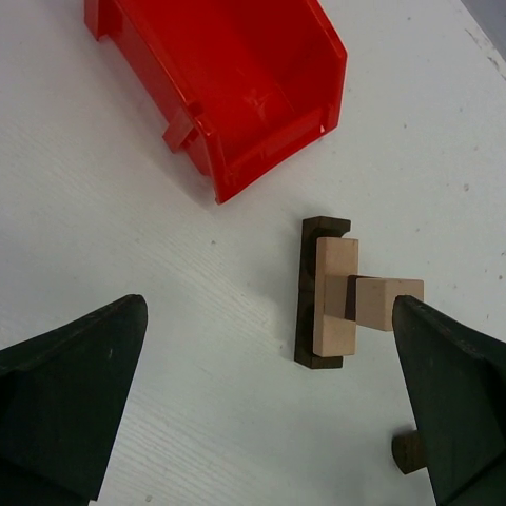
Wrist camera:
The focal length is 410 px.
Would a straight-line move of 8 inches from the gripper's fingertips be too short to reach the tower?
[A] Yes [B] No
[B] No
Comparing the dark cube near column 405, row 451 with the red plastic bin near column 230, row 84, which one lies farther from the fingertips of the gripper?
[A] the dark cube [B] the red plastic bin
[A] the dark cube
